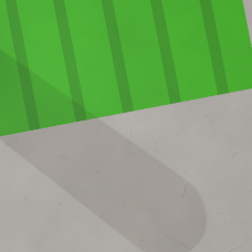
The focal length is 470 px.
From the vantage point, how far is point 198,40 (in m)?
0.36

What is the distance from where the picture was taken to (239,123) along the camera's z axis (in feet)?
1.19

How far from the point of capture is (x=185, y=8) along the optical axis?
0.36m

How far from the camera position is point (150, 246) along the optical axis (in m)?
0.35

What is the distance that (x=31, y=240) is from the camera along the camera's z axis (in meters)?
0.35

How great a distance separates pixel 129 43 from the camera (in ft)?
1.17

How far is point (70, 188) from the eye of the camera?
0.35m
